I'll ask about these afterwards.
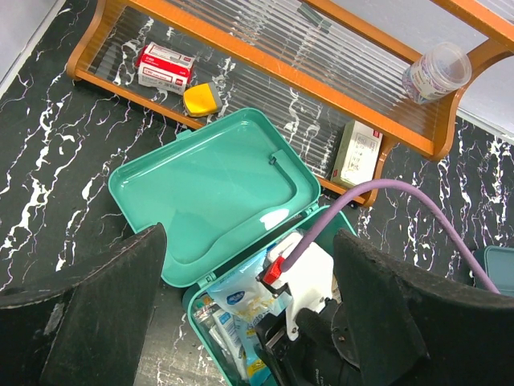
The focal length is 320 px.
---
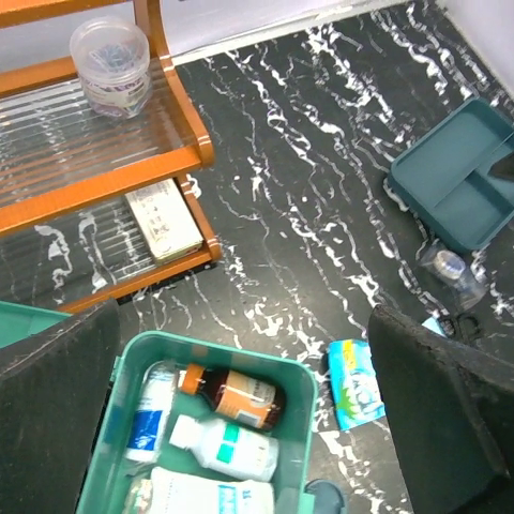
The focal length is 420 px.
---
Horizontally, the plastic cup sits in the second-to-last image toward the right.
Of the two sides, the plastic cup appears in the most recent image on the left.
